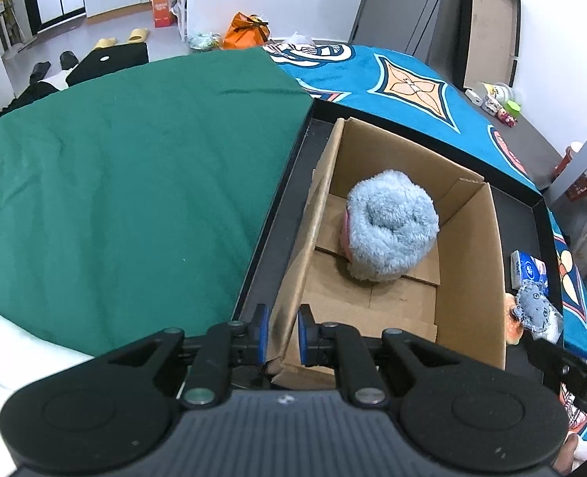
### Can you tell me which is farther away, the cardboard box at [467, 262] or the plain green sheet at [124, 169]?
The plain green sheet.

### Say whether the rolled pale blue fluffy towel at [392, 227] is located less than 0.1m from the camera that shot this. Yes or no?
No.

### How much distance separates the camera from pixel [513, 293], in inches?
11.2in.

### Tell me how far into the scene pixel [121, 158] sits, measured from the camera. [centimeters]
29.7cm.

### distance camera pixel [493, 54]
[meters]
0.603m.

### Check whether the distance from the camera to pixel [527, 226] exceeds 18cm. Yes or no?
Yes.

